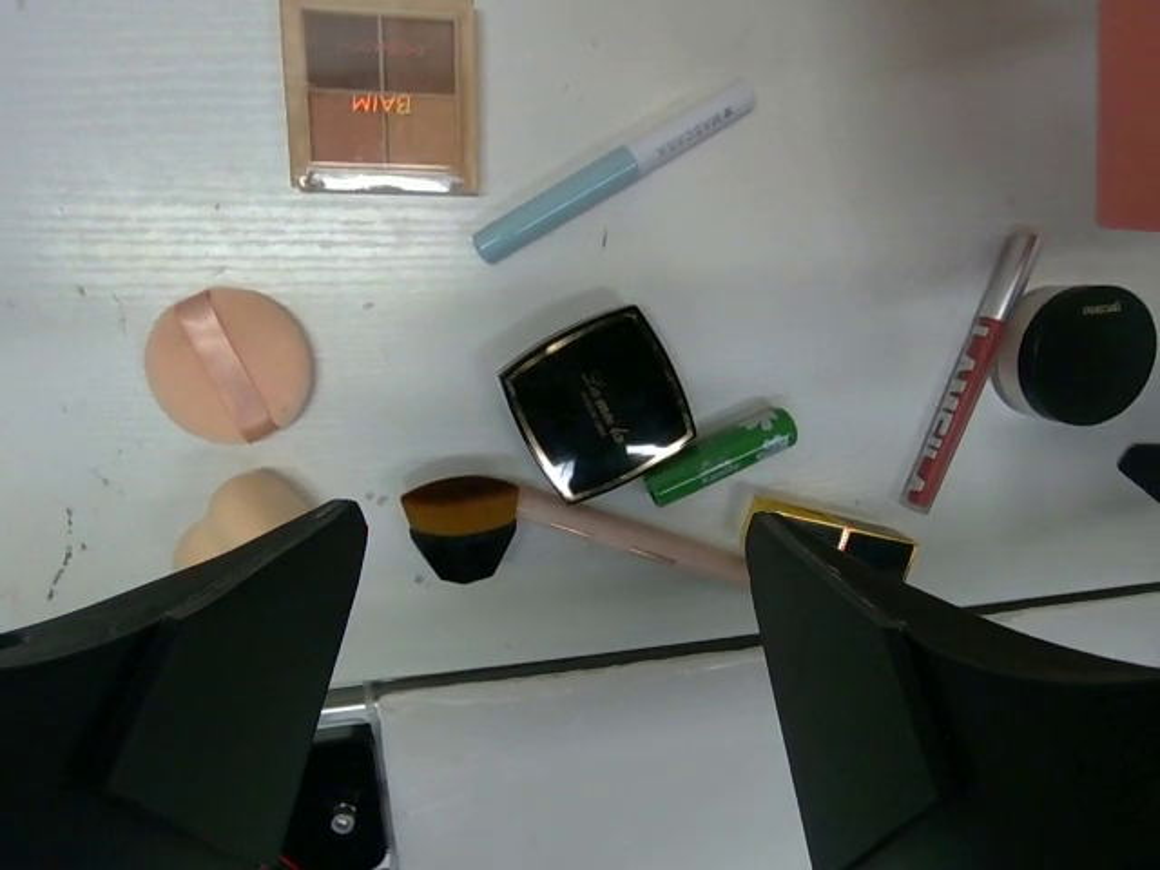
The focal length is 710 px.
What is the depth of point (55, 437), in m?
0.269
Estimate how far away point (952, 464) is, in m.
0.336
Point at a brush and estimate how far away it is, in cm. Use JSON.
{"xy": [461, 517], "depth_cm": 27.9}
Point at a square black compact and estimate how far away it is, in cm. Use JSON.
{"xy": [599, 403], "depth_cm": 28.3}
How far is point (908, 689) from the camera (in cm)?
7.6
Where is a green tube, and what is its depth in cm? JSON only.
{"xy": [767, 434], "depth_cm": 30.0}
